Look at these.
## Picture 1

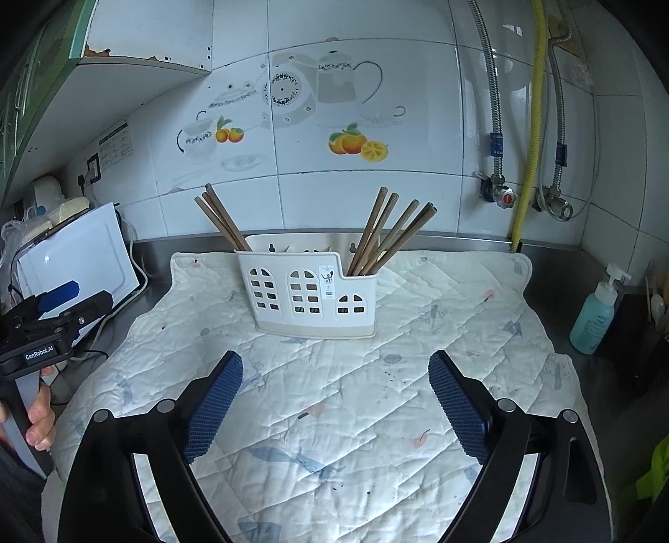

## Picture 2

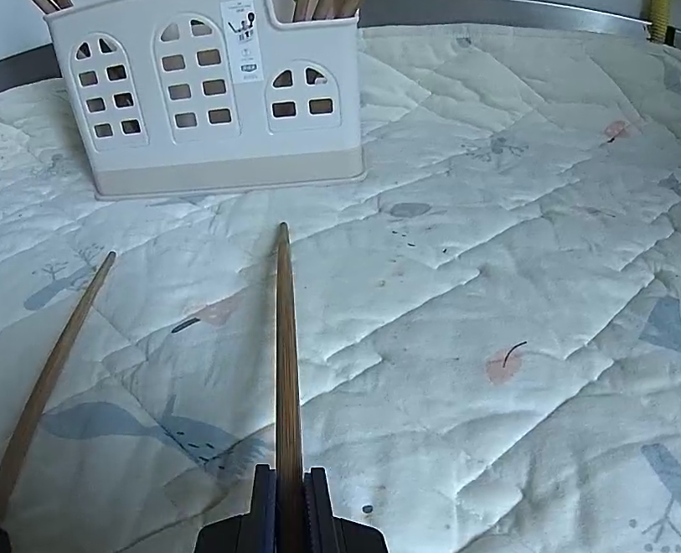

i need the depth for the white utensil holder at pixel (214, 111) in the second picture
30.2 cm
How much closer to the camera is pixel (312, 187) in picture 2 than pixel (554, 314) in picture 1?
5.6 cm
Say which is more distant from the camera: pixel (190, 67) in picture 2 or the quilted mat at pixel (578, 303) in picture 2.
Pixel (190, 67) in picture 2
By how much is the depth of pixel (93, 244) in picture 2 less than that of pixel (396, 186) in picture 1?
13.0 cm
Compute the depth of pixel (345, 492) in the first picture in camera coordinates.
18.6 cm
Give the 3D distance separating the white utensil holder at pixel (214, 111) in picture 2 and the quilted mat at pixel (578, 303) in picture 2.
23.2 cm
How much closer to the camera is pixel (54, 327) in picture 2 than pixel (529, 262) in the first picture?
16.8 cm
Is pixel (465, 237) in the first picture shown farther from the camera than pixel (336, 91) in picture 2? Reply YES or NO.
YES
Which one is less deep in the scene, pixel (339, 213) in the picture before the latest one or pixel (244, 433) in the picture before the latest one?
Pixel (244, 433) in the picture before the latest one
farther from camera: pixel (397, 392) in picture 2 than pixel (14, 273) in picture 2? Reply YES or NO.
NO
